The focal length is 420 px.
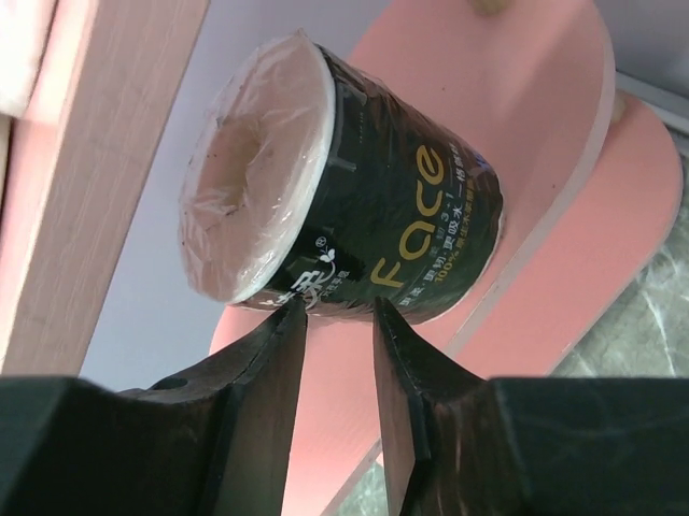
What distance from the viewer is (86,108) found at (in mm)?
69

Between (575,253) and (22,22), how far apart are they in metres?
0.337

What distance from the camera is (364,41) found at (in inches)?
10.75

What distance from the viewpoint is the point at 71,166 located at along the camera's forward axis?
0.240 feet

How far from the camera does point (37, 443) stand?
0.101 feet

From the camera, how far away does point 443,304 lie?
187 millimetres

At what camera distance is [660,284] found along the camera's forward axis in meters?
0.302

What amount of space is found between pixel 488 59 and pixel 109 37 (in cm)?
18.4

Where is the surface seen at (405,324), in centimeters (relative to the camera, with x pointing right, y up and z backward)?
(1.4, -1.9, -11.5)

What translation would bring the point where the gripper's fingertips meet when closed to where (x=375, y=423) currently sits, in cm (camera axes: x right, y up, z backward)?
(1.7, -7.1, -7.6)

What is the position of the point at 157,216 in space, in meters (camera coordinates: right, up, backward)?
(-0.170, 0.034, -0.369)

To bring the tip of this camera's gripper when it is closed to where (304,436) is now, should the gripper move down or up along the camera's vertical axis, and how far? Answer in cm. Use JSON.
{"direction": "down", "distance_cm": 9.5}

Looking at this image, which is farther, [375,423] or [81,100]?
[375,423]

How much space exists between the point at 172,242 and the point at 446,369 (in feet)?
1.194

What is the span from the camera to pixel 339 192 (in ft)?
0.415

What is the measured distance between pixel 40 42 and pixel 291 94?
0.063m

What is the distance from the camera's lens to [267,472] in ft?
0.281

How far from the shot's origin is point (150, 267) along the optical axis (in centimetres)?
40.2

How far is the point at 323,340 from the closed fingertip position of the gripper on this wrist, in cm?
11.9

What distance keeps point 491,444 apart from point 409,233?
120 mm

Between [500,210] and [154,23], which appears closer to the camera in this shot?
[154,23]

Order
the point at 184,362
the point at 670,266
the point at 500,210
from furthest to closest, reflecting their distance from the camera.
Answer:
the point at 184,362 > the point at 670,266 > the point at 500,210

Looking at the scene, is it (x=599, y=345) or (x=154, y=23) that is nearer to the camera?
(x=154, y=23)

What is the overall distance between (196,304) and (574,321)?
370 millimetres

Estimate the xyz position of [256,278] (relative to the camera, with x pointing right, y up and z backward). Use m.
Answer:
(-0.030, -0.007, -0.132)

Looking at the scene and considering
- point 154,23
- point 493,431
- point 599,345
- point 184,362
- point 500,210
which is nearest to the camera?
point 493,431

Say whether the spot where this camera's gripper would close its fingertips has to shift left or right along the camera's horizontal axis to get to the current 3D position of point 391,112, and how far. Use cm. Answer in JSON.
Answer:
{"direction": "right", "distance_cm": 1.8}
